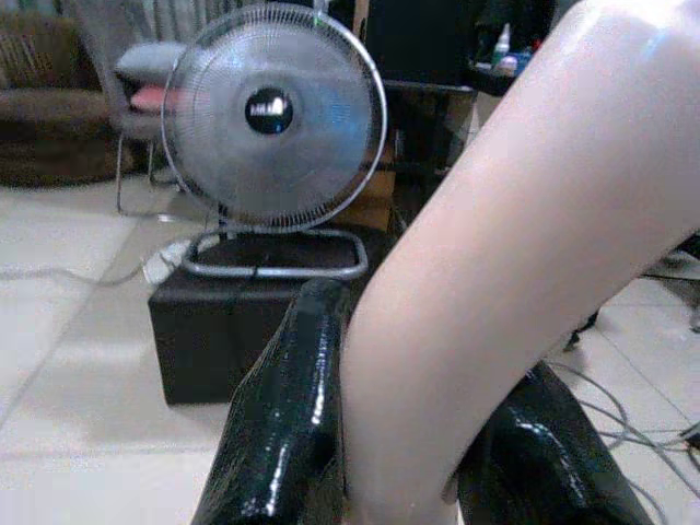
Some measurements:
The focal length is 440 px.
The surface at (338, 119) sits 82.8 cm from the camera.
In this image, the depth of the surface at (269, 186) is roughly 84.1 cm.
Straight-line distance, the surface at (269, 186) to the surface at (339, 252): 21.7 cm.
Measured point to point, the surface at (338, 119) and the surface at (208, 65) are 26.1 cm apart.
